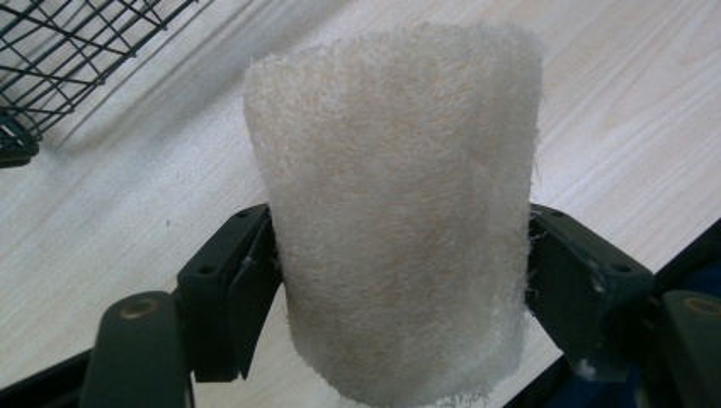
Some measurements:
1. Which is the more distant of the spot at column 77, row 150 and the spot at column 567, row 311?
The spot at column 77, row 150.
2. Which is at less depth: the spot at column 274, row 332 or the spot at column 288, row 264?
The spot at column 288, row 264.
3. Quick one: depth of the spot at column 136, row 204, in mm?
Approximately 130 millimeters.
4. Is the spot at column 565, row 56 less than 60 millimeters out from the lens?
No.
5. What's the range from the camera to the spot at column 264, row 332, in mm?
Approximately 146 millimeters.
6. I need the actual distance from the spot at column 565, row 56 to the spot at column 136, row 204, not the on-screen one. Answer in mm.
Approximately 168 millimeters.
